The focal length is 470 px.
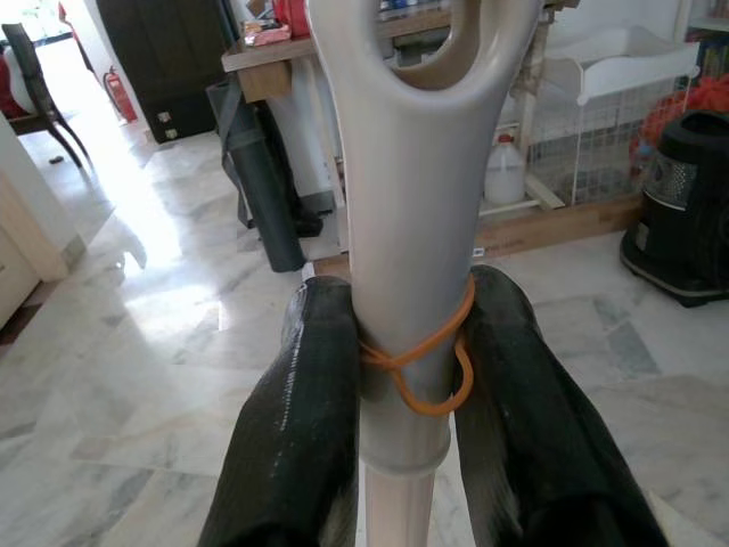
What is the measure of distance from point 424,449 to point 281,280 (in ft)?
4.645

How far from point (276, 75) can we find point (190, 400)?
2.777ft

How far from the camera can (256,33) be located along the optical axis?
3.986 feet

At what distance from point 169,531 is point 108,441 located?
0.310 m

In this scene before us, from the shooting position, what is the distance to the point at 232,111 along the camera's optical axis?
124.9 centimetres

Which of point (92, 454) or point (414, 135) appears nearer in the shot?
point (414, 135)

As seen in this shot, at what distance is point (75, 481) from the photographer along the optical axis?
101.0 cm

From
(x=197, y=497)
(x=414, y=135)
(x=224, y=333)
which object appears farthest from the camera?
(x=224, y=333)

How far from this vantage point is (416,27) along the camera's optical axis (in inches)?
45.70

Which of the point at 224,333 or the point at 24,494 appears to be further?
the point at 224,333

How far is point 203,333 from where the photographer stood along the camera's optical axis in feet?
4.384

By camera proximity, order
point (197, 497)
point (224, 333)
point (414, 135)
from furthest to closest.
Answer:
point (224, 333) > point (197, 497) > point (414, 135)

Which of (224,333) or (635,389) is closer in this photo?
(635,389)

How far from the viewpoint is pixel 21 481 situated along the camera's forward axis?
1031mm

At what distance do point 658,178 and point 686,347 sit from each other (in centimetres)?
40.8

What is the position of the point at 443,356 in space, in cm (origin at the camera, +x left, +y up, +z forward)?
(-1.3, -1.4, 7.9)

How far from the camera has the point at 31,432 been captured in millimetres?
1139

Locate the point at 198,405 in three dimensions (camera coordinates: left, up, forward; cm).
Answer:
(41.7, -32.3, 112.4)

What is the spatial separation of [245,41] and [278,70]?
13.2 centimetres

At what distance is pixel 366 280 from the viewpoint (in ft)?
0.244

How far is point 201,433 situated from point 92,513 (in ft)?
0.816

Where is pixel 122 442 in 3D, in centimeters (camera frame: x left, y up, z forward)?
(57.7, -39.7, 107.0)

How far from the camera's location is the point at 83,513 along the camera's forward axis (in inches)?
37.33
